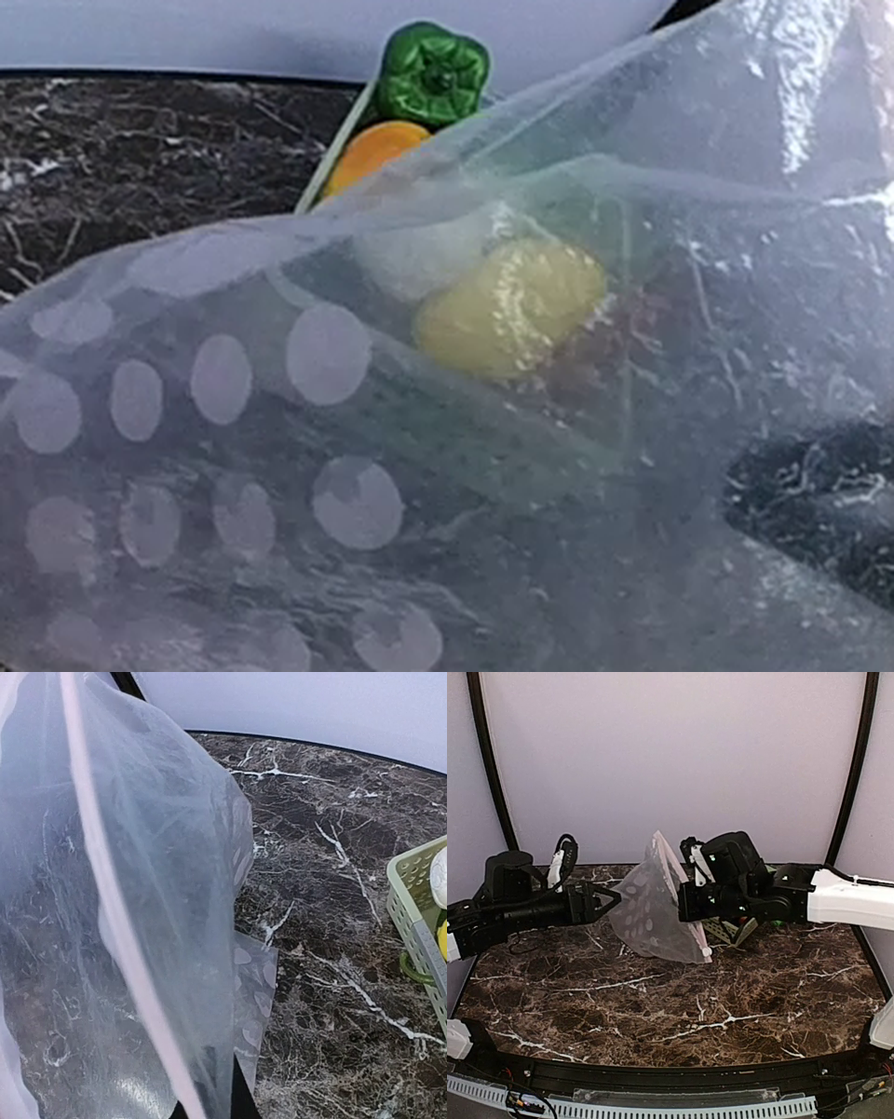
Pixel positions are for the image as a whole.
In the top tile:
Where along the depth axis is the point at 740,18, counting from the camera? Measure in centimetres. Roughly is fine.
About 13 cm.
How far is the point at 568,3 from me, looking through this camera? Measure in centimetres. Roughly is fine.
Looks like 76 cm.
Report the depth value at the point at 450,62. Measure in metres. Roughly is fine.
The camera is 0.51 m from the point at 450,62.
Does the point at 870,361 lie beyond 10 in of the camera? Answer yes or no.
no
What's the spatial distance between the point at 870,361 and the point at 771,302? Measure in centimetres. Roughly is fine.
2 cm
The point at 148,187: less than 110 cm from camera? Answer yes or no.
yes
